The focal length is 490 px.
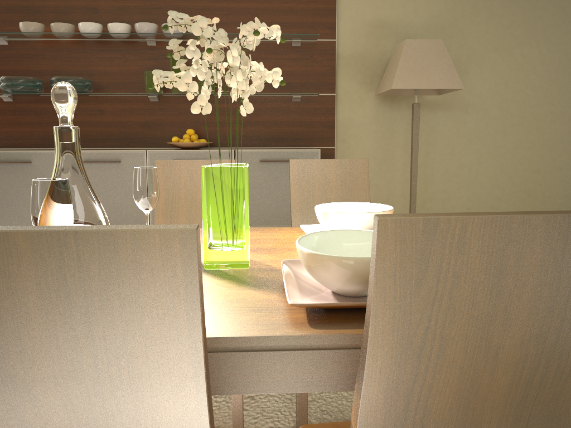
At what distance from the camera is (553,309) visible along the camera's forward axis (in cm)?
60

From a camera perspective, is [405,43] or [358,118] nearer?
[405,43]

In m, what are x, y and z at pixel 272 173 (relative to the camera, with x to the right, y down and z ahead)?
(-0.09, -0.29, 3.54)

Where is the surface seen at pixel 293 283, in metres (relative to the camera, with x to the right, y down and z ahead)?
(0.02, 0.14, 1.00)

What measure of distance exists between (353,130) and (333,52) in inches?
24.1

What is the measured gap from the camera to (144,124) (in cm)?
378

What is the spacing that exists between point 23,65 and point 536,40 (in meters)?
3.92

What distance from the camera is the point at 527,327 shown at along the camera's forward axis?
603 mm

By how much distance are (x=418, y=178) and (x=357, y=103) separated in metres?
0.78

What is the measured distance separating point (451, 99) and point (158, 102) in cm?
229

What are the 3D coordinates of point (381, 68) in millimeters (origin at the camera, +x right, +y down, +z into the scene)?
(744, -1134, 3846)

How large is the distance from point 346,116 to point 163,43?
58.9 inches

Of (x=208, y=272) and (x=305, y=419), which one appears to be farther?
(x=305, y=419)

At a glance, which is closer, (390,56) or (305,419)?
(305,419)

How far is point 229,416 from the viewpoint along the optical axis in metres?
1.99

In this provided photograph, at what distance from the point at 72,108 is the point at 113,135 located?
2.91 meters

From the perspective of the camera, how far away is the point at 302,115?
151 inches

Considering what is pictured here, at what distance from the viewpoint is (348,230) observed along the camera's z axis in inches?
43.0

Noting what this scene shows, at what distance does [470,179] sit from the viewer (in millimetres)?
4007

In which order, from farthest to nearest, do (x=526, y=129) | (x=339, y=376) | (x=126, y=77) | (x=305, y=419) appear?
1. (x=526, y=129)
2. (x=126, y=77)
3. (x=305, y=419)
4. (x=339, y=376)

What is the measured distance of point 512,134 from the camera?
3.97m

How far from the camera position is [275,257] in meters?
1.32

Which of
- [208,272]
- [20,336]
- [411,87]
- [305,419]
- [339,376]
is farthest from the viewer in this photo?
[411,87]
